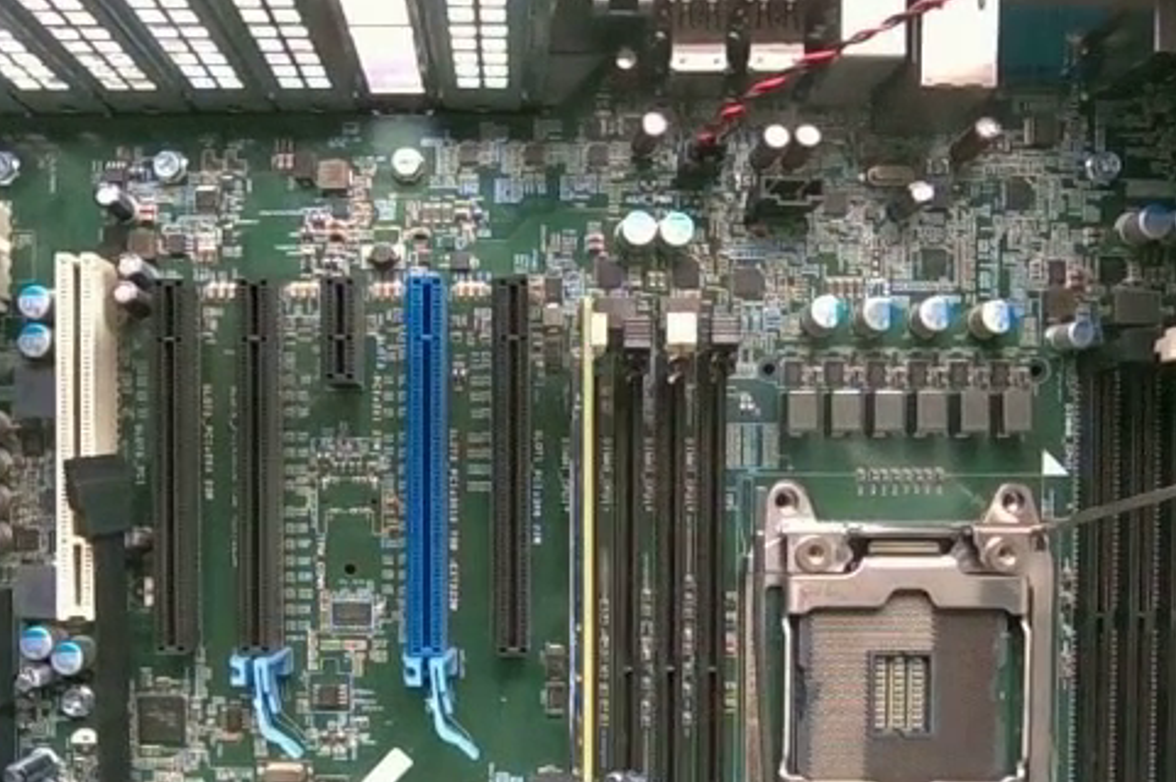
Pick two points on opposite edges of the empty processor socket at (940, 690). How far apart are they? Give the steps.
True span: about 7.6 cm
Opposite edges: (749, 690), (1052, 690)
Span in pixels = 1052 - 749 = 303 px
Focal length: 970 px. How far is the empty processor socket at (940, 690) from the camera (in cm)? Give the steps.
Depth = focal length * true span / span in pixels = 970 * 7.6 / 303 = 24.3 cm
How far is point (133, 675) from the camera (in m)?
0.24
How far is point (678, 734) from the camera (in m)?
0.24
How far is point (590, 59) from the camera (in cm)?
23.3
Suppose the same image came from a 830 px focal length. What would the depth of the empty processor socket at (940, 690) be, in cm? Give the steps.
Depth = focal length * true span / span in pixels = 830 * 7.6 / 303 = 20.8 cm
